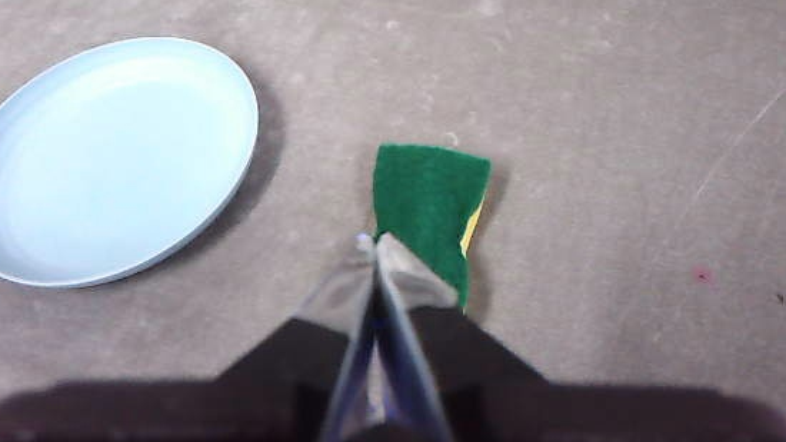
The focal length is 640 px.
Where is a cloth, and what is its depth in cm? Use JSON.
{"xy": [430, 200], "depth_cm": 35.4}
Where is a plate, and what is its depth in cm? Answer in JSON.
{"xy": [107, 155], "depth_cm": 44.4}
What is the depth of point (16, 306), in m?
0.390
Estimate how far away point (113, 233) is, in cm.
40.2
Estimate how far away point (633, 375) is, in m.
0.317
